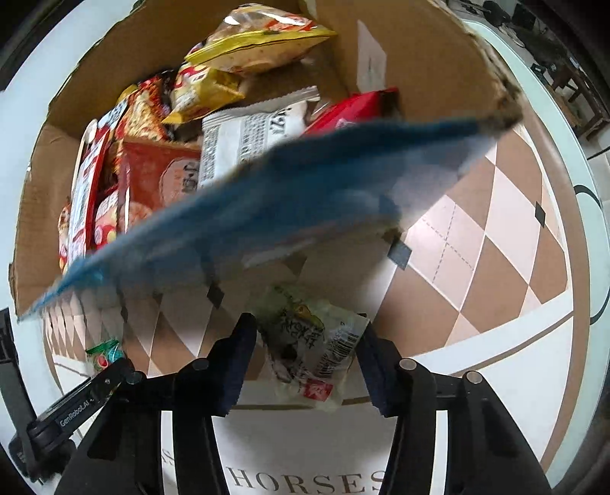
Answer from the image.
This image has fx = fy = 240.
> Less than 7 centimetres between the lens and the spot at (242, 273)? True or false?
false
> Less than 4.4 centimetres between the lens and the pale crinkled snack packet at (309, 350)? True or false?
false
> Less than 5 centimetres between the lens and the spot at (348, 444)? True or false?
false
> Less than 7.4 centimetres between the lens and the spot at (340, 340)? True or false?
false
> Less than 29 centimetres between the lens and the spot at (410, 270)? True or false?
true
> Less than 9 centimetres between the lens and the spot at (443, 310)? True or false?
false
